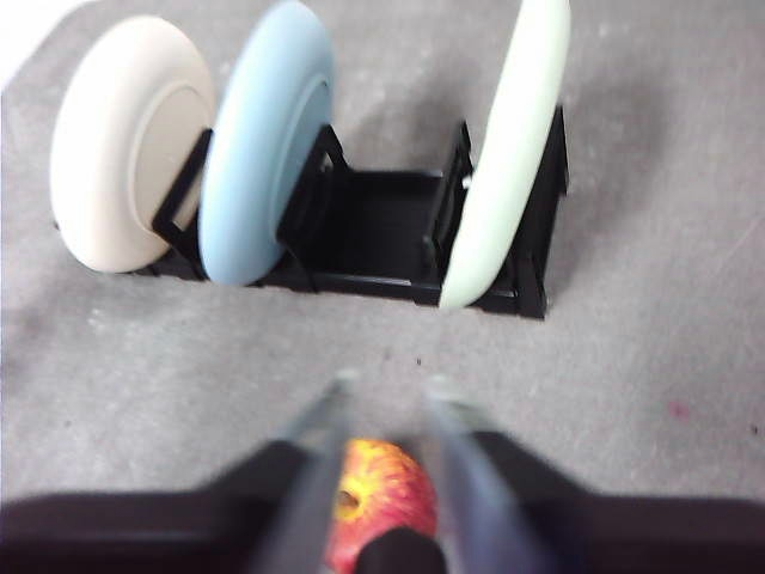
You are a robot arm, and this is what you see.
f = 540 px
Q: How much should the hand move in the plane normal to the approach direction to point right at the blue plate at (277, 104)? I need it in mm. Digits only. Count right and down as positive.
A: [-63, -57]
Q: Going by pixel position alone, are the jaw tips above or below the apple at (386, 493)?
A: above
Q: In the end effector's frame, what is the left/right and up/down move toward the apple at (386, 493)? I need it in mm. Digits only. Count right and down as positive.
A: [-2, 123]
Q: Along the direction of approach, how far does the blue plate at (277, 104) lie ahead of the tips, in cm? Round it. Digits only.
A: 20
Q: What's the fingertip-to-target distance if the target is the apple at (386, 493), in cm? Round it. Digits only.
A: 16
